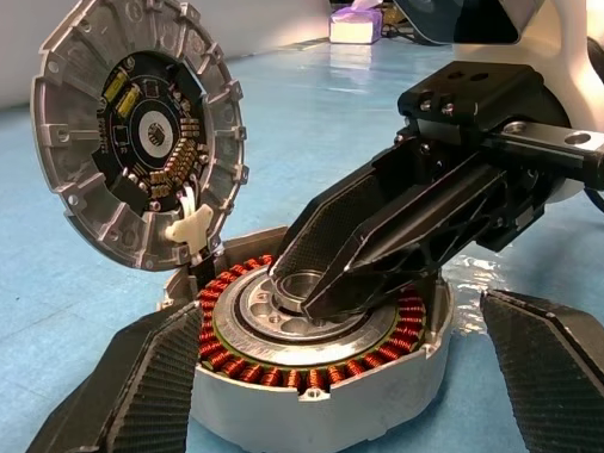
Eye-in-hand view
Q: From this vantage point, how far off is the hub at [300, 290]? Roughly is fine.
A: Depth: 15 cm.
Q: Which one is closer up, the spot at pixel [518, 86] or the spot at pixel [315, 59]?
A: The spot at pixel [518, 86].
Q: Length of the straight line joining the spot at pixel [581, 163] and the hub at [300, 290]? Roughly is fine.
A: Straight line: 9 cm.
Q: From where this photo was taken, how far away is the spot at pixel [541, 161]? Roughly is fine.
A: 13 cm, roughly.
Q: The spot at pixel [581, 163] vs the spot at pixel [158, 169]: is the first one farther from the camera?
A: No.
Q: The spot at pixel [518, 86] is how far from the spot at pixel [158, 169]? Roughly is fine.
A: Estimated: 12 cm.
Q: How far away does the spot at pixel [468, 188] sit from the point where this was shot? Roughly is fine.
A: About 14 cm.
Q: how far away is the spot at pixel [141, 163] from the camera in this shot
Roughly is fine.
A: Somewhere near 15 cm.
